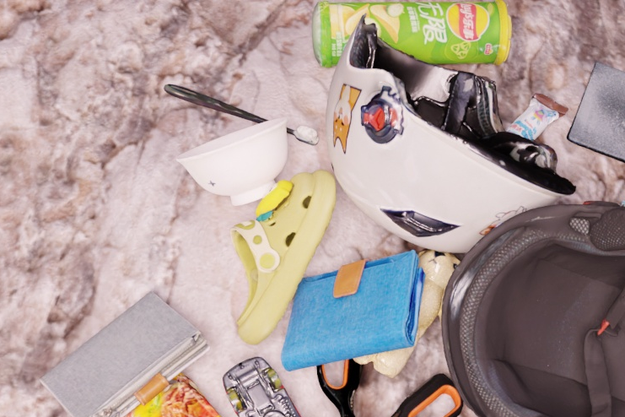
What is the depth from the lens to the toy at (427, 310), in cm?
75.5
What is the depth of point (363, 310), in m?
0.700
